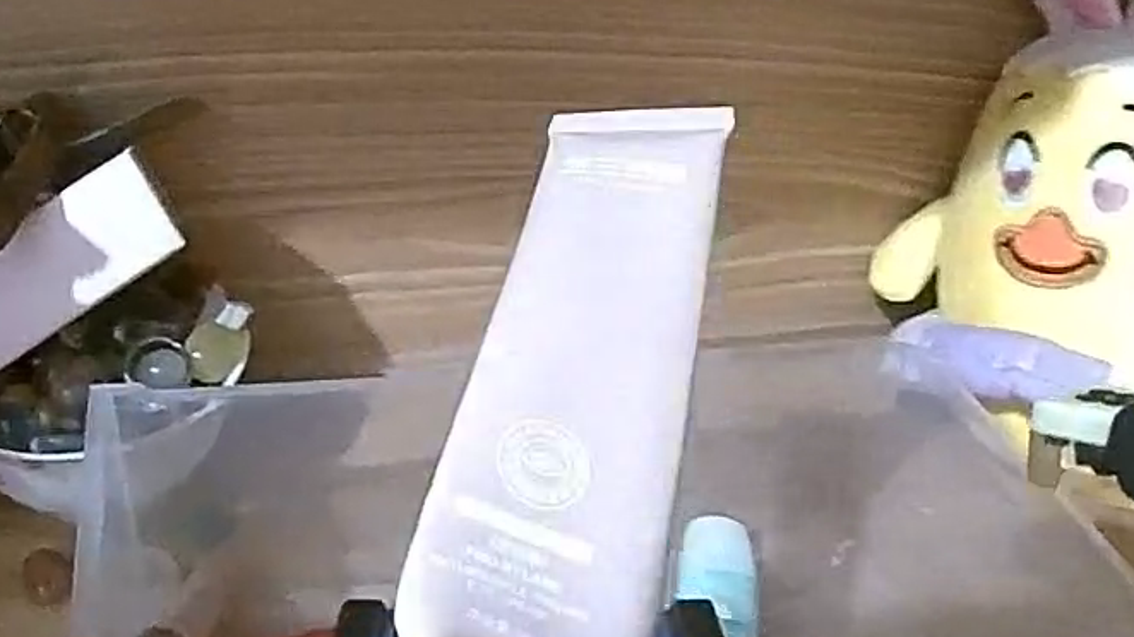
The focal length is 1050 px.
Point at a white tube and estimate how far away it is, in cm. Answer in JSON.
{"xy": [537, 557], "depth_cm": 12.4}
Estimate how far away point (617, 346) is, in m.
0.148
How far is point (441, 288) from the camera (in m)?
0.409
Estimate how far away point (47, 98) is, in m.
0.294
